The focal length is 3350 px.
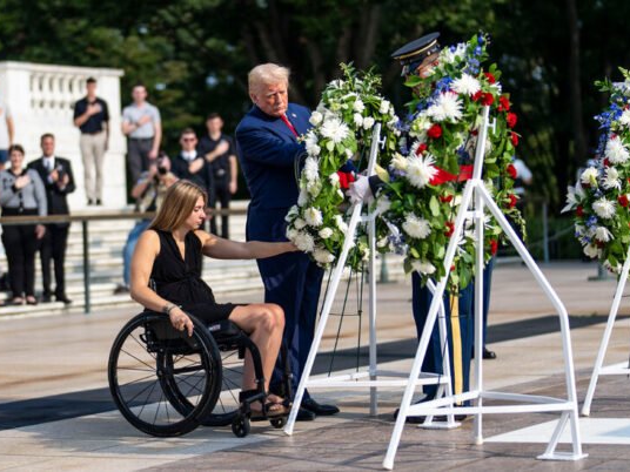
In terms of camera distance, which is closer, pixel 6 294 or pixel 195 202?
pixel 195 202

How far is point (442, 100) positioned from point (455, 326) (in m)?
2.50

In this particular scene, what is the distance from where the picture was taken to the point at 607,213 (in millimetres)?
18861

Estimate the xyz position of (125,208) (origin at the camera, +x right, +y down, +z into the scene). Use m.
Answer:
(-3.03, -0.44, 53.42)

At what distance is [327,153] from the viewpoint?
56.5 feet

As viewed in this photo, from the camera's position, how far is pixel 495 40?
3006 inches

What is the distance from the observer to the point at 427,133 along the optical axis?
15.9m

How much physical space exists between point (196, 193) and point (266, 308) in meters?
1.00

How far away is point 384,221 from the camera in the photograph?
17.5 meters

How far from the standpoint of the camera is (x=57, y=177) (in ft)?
131

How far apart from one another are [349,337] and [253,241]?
11634 mm

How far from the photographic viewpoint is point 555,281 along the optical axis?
148 feet

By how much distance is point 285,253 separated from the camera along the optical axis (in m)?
18.3

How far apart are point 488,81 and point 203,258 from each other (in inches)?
1014

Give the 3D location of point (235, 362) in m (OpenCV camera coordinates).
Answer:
(-0.58, 0.92, 24.40)

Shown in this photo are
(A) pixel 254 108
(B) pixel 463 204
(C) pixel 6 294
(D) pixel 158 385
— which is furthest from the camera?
(C) pixel 6 294

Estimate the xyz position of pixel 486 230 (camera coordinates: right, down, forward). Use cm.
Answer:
(88, -3, 1730)

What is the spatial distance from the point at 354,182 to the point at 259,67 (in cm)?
170

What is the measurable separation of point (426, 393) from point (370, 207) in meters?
3.08

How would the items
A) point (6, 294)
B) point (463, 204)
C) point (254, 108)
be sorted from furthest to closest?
point (6, 294)
point (254, 108)
point (463, 204)

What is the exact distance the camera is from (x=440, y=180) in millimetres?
15827

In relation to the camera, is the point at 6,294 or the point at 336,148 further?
the point at 6,294
